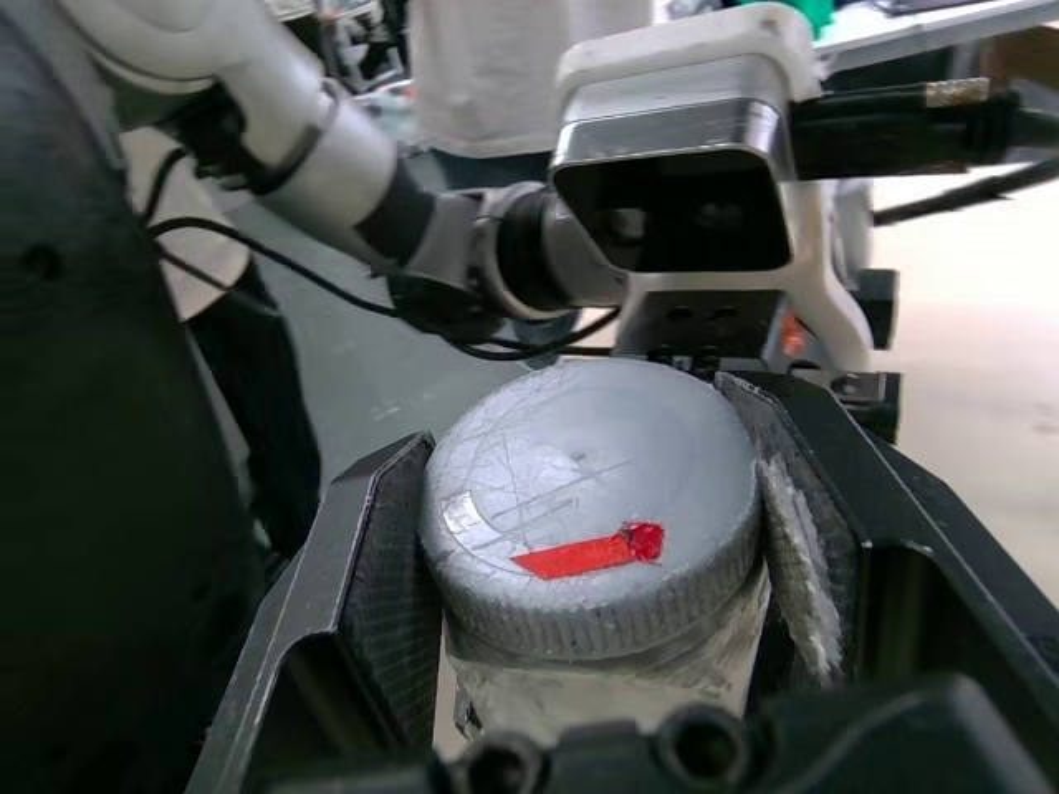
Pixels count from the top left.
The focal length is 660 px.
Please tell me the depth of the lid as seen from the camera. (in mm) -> Approx. 85 mm.
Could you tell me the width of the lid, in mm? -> Approx. 42 mm.
